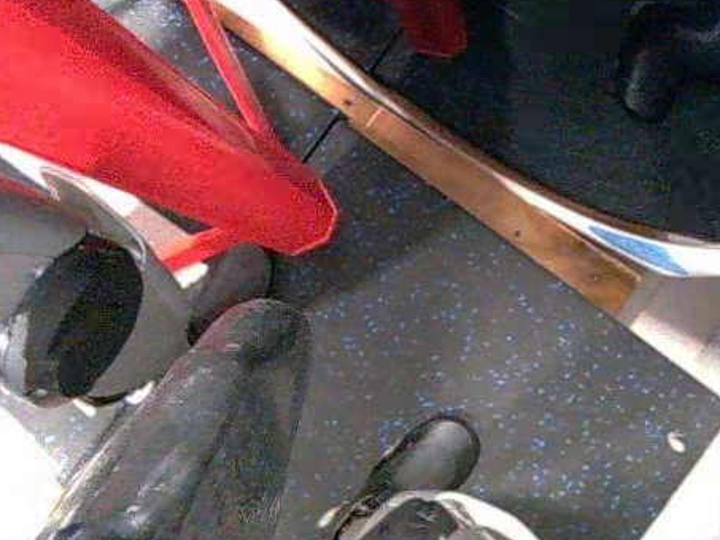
depth of the surface at (379, 466)
Answer in cm. -> 63.0 cm
depth of the surface at (631, 342)
Answer in cm. -> 60.7 cm
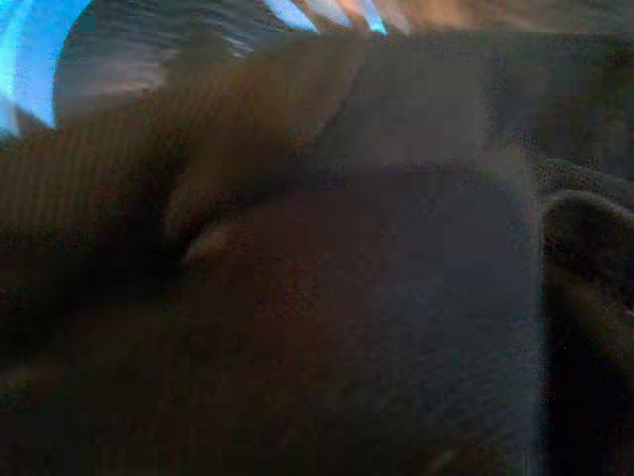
depth of the surface at (204, 438)
Answer in cm. -> 6.7 cm
depth of the surface at (297, 431)
Answer in cm. -> 6.8 cm
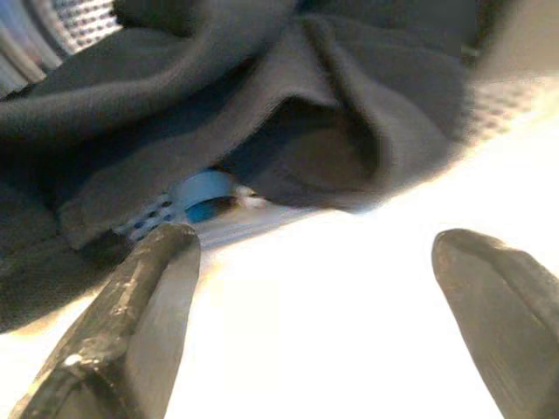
depth of the surface at (141, 406)
Answer in cm. -> 6.5 cm
depth of the surface at (145, 250)
Answer in cm. -> 7.8 cm
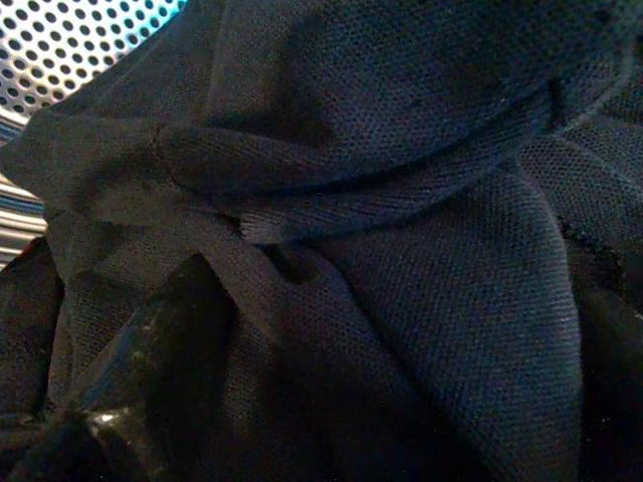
depth of the surface at (449, 190)
Answer in cm. -> 6.4 cm
depth of the surface at (518, 192)
Answer in cm. -> 6.6 cm
